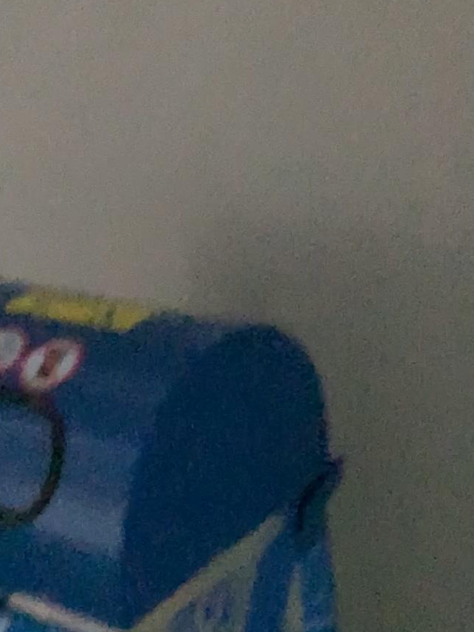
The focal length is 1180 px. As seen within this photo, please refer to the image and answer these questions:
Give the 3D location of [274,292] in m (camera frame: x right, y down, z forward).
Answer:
(0.05, -0.03, 1.57)

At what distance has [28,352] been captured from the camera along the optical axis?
1.19 meters

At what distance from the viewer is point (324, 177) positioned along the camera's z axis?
1.46 meters

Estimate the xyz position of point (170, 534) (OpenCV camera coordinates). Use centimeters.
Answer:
(-6, 21, 112)

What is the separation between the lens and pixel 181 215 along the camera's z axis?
1.60m

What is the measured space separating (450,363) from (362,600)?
0.40 meters

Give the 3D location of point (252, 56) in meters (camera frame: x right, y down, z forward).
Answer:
(0.02, -0.32, 1.44)

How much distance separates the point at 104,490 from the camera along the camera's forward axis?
108cm

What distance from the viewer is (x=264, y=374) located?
4.02 feet

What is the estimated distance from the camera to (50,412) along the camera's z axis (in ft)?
3.71

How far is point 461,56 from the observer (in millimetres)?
1305

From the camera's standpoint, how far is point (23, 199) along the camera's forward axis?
1.75m

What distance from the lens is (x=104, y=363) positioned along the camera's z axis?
113 centimetres
